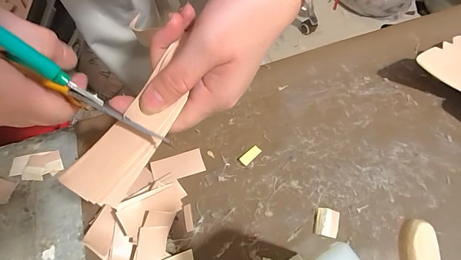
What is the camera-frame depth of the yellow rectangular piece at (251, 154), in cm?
29.1
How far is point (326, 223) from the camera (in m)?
0.254
